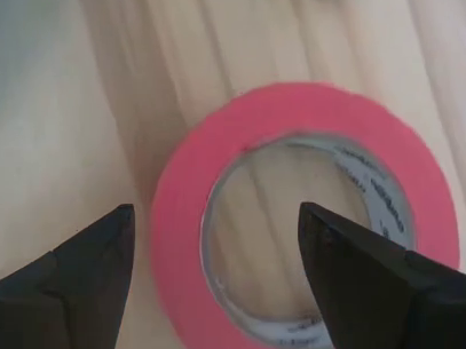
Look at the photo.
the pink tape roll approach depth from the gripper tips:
3.7 cm
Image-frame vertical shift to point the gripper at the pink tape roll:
up
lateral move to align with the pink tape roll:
right by 2.6 cm
